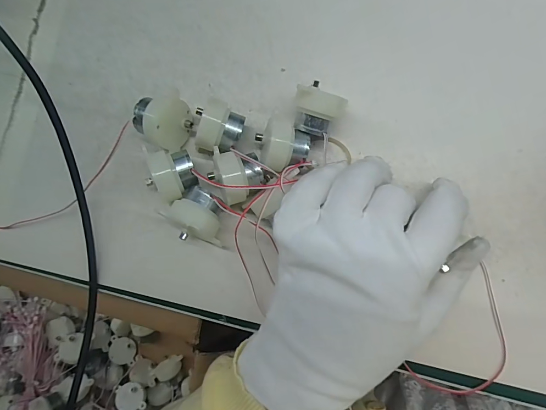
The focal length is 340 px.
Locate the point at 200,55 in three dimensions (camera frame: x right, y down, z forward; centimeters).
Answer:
(-5.1, -10.6, 23.9)

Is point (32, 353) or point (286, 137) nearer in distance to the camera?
point (286, 137)

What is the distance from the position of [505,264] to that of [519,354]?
5.4 centimetres

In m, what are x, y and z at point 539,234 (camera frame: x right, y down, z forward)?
(0.168, 0.019, 0.213)

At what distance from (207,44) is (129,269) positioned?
167 millimetres

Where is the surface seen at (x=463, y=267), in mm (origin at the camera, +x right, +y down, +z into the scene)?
(107, 35, 191)

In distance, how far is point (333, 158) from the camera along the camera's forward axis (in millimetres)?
226

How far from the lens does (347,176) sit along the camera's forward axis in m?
0.187

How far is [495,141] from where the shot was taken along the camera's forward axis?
21.7 centimetres

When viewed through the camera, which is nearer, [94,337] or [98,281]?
[98,281]

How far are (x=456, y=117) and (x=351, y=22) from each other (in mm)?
96

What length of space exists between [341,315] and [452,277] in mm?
73

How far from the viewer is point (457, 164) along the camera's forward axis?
0.718ft

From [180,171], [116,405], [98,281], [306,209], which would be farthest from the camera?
[116,405]

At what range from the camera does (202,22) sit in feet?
0.788

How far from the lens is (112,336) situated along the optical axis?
43.9 centimetres

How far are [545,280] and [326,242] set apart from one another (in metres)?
0.147

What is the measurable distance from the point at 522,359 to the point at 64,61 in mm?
363

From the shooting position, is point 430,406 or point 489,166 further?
point 430,406

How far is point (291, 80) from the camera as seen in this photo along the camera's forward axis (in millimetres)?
232

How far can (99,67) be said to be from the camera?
9.53 inches

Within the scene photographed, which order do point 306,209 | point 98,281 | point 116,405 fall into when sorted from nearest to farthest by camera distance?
1. point 306,209
2. point 98,281
3. point 116,405

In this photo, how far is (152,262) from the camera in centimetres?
23.3
